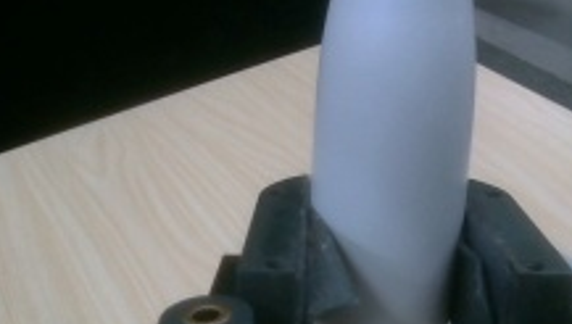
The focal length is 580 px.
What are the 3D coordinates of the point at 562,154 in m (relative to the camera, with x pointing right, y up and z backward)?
(0.212, 0.006, -0.424)

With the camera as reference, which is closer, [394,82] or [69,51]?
[394,82]

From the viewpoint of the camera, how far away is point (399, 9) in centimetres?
7.8

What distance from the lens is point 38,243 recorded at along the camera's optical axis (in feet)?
1.29

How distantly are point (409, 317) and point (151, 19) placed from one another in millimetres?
692

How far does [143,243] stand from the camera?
0.39m

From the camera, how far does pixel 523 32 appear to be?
2062 millimetres

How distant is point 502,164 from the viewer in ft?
1.38

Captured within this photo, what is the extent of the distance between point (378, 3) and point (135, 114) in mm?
457

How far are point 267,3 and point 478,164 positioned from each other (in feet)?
1.62

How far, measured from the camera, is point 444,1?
0.08 m

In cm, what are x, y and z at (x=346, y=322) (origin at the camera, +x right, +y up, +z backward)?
(1.0, -2.6, -9.1)

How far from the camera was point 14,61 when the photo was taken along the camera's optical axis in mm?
642

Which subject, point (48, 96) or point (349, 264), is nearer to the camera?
point (349, 264)

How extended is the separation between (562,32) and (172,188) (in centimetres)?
200.3

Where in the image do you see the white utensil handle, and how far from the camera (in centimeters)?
(391, 172), 8.3 centimeters

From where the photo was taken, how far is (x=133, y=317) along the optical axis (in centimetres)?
33.9

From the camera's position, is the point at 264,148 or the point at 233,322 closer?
the point at 233,322
